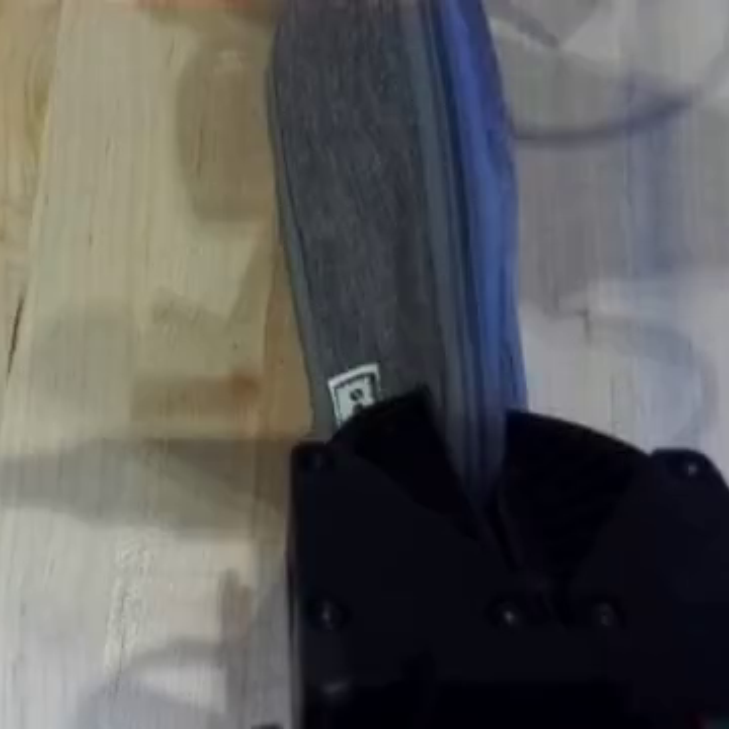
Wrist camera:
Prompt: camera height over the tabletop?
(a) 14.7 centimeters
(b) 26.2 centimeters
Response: b

